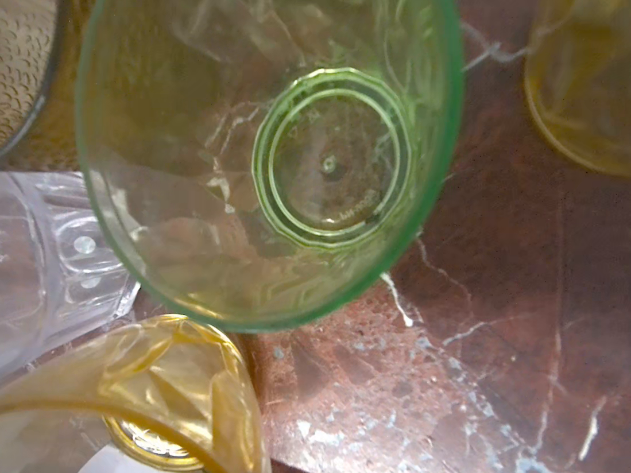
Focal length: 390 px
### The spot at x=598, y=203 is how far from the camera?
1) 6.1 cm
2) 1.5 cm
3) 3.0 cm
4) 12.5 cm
4

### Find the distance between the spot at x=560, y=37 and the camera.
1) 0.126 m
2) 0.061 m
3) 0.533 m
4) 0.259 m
1

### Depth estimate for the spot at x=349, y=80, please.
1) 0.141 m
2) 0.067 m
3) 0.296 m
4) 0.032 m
1

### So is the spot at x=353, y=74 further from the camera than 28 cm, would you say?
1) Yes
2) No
2

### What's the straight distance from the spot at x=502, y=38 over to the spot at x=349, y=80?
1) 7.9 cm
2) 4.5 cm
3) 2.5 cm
2

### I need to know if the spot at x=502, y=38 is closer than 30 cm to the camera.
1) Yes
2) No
1

